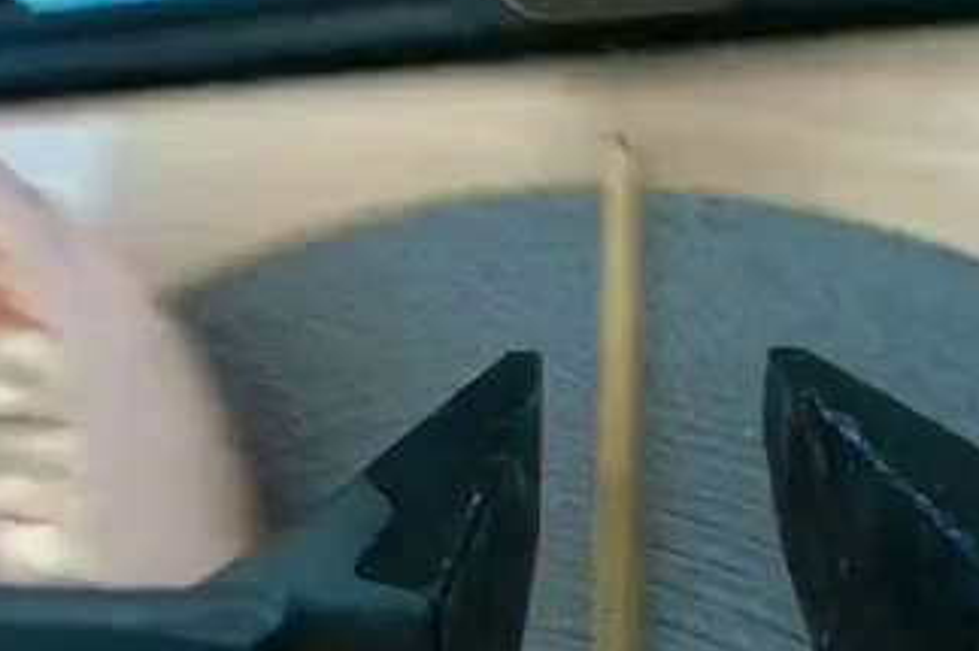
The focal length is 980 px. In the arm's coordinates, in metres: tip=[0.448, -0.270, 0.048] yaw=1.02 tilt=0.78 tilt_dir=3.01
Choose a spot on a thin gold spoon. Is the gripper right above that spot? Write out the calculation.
Thin gold spoon: at (619, 389)
Where the gripper would land: (750, 444)
Gap right in the picture ~ -0.022 m
Gap up in the picture ~ 0.010 m
Picture right, in the arm's axes = (cos(yaw), sin(yaw)) = (cos(1.02), sin(1.02)) = (0.523, 0.852)
Picture up, in the arm's axes = (-sin(yaw), cos(yaw)) = (-0.852, 0.523)
Move = gap right * picture right + gap up * picture up = -0.022 * (0.523, 0.852) + 0.010 * (-0.852, 0.523) = (-0.020, -0.014) m
Target = tip + move = (0.448, -0.270) + (-0.020, -0.014) = (0.428, -0.284) m
Distance to move = sqrt((-0.020)**2 + (-0.014)**2) = 0.024 m
Lined up (within 0.02 m)? 0.024 >= 0.02, so no
